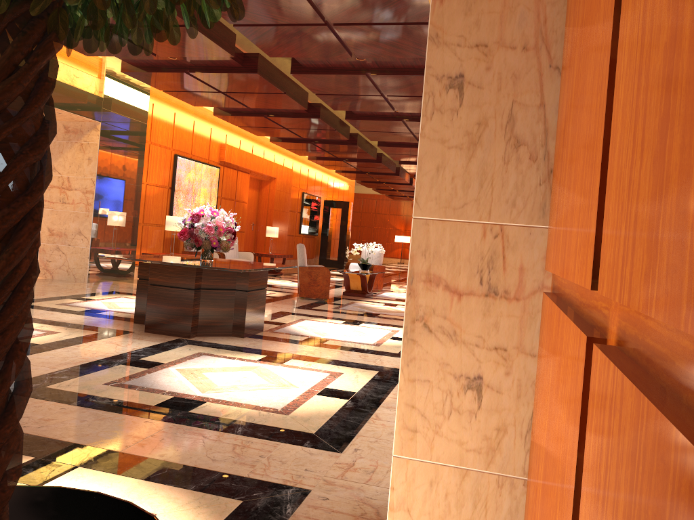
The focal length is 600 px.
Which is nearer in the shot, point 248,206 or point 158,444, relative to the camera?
point 158,444

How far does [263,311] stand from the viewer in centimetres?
673

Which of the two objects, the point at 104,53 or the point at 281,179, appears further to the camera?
the point at 281,179

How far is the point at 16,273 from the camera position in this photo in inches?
21.7

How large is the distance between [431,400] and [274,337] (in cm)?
511

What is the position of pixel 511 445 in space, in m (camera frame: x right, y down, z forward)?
(0.39, 0.50, 1.43)

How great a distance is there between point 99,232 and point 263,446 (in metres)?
8.27

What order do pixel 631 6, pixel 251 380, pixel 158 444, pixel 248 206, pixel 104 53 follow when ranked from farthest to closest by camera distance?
1. pixel 248 206
2. pixel 104 53
3. pixel 251 380
4. pixel 158 444
5. pixel 631 6

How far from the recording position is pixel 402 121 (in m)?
10.7

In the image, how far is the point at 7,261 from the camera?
54 centimetres

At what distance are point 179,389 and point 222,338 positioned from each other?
2015 millimetres

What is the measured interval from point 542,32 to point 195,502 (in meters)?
2.17

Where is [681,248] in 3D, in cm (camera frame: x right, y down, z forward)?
(18, 1, 33)

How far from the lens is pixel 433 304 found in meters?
1.48

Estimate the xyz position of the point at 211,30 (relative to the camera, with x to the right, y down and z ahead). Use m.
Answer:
(-1.57, -2.37, 6.93)

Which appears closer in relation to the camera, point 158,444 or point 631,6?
point 631,6

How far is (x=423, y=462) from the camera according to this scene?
1.48 metres

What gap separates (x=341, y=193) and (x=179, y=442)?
73.6ft

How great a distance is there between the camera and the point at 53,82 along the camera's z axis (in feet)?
1.86

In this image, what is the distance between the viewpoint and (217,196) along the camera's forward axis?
14.5 meters

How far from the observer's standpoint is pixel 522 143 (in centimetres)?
144

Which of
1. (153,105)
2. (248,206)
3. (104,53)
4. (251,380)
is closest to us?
(251,380)

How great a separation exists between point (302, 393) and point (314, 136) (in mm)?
9405
